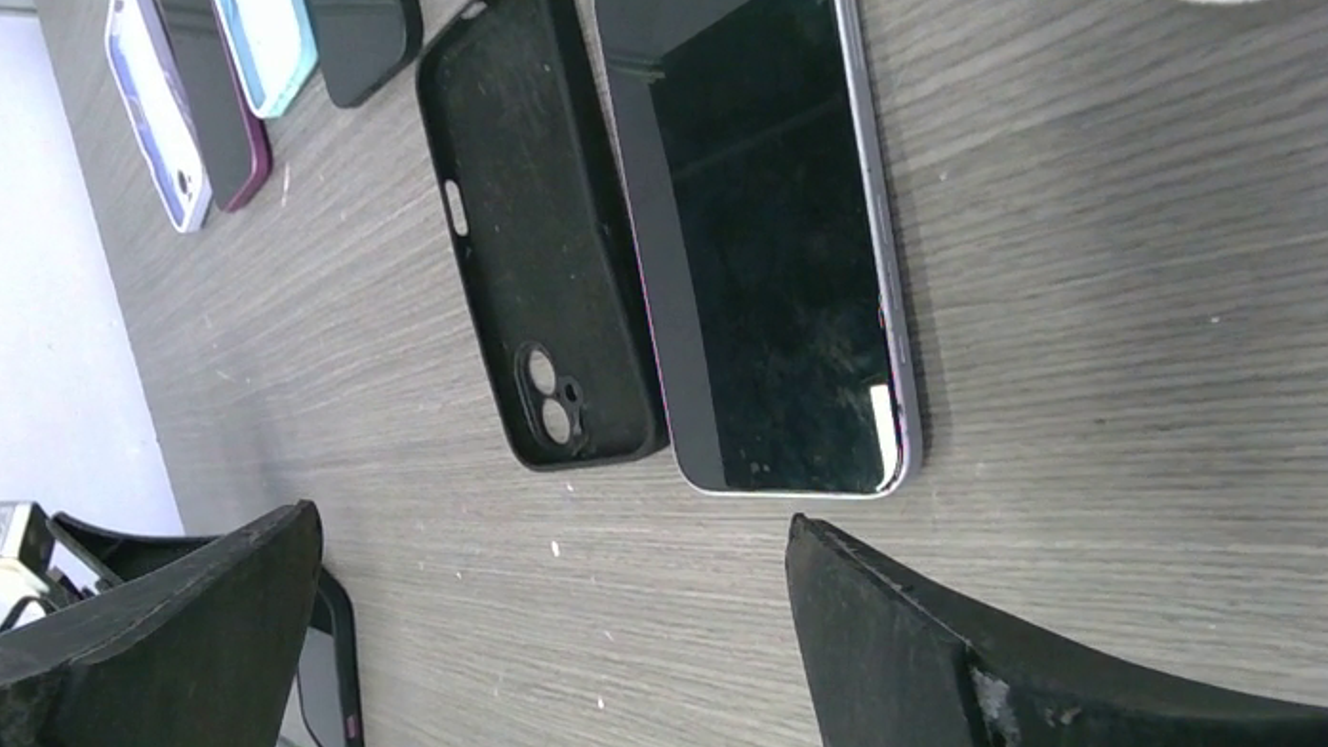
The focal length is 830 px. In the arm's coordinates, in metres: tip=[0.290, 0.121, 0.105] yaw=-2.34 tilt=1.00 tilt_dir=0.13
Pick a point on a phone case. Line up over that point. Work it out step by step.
Phone case: at (517, 138)
Going straight down, the gripper lands at: (816, 436)
Error right in the picture ≈ -0.121 m
Error up in the picture ≈ 0.069 m
Picture right, in the arm's axes = (cos(yaw), sin(yaw)) = (cos(-2.34), sin(-2.34)) = (-0.696, -0.718)
Picture up, in the arm's axes = (-sin(yaw), cos(yaw)) = (0.718, -0.696)
Move = error right × picture right + error up × picture up = -0.121 × (-0.696, -0.718) + 0.069 × (0.718, -0.696) = (0.134, 0.039) m
Target = tip + move = (0.290, 0.121) + (0.134, 0.039) = (0.424, 0.160) m
Distance to move = √(0.134² + 0.039²) = 0.140 m
Lined up before the move (within 0.02 m)? 0.140 ≥ 0.02, so no
